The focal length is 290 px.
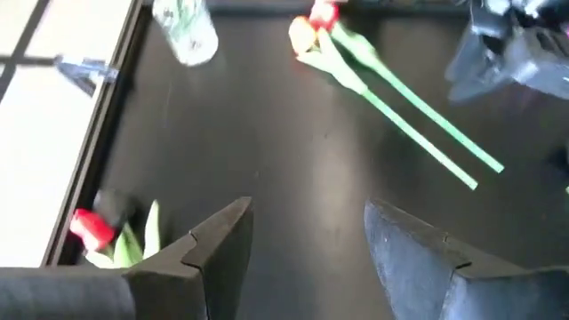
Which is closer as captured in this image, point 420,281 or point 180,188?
point 420,281

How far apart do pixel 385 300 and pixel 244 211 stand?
28.0 centimetres

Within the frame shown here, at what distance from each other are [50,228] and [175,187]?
0.524 feet

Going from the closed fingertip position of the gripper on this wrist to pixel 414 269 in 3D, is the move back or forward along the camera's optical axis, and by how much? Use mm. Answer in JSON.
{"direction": "back", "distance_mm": 36}

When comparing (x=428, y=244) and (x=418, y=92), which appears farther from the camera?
(x=418, y=92)

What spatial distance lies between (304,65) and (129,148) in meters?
0.270

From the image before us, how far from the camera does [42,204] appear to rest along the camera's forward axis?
373 millimetres

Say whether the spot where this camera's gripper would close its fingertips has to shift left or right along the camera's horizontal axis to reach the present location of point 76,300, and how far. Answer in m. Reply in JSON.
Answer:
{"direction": "left", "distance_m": 0.036}

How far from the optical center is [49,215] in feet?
1.182

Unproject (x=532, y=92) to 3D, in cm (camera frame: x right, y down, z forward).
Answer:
(33.1, -9.5, 38.4)

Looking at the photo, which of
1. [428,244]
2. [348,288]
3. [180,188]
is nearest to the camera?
[428,244]

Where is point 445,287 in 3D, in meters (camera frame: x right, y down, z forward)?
(0.034, 0.027, 0.062)

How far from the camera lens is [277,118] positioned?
39.0 cm

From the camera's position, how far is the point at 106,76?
16.04 inches

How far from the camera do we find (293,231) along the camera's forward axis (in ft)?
1.104

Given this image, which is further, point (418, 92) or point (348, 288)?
point (418, 92)

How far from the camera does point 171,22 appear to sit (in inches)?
14.47

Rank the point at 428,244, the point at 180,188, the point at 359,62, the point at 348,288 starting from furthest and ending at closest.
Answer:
the point at 359,62, the point at 180,188, the point at 348,288, the point at 428,244

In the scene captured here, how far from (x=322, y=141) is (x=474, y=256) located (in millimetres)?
314

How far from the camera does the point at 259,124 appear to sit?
388 mm

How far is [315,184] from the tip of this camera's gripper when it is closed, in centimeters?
24.6

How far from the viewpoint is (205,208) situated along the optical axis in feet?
1.155

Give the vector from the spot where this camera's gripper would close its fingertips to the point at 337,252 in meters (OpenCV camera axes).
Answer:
(0.047, 0.083, 0.216)

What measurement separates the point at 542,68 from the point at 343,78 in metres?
0.245

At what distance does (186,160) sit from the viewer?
0.376 m

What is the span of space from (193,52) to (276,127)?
0.551ft

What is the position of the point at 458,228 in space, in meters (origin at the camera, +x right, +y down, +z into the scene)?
(0.197, 0.076, 0.327)
